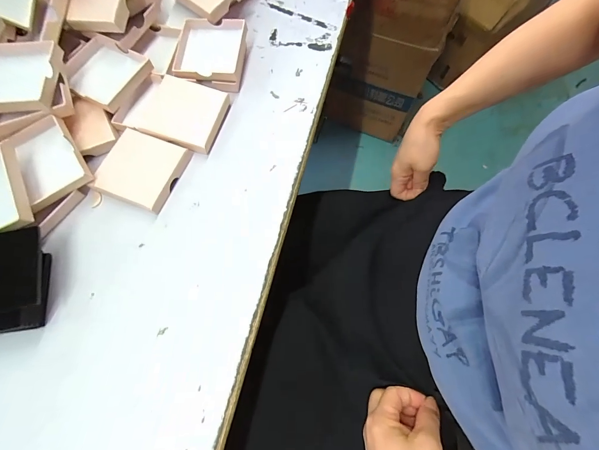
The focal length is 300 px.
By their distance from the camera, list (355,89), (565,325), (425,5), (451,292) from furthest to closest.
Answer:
(355,89) → (425,5) → (451,292) → (565,325)

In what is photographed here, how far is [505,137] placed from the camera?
120.3 cm

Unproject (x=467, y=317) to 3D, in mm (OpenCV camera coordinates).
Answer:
(124, 68, 221)

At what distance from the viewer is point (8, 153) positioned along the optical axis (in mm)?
298

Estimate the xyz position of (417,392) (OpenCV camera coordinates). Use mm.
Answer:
(118, 167, 299)

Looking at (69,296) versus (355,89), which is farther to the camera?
(355,89)

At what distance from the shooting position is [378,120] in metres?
1.220

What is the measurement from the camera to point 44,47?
1.046 ft

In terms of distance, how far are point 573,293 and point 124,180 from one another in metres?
0.372

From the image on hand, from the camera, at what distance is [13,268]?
0.863 ft

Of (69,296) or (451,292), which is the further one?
(69,296)

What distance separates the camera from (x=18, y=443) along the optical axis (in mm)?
258

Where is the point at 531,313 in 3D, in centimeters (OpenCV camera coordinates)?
(12.1, 4.6, 15.6)

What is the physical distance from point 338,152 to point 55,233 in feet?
3.417

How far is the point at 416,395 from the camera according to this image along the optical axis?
0.974 ft

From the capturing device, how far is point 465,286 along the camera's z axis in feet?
0.749

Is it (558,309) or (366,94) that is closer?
(558,309)

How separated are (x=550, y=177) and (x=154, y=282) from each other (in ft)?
1.122

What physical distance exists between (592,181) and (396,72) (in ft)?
3.328

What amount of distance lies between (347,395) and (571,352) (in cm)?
25.8

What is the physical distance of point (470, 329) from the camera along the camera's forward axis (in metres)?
0.218

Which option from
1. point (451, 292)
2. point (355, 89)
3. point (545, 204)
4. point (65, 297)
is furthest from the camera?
point (355, 89)

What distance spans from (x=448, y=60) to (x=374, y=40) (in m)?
0.657
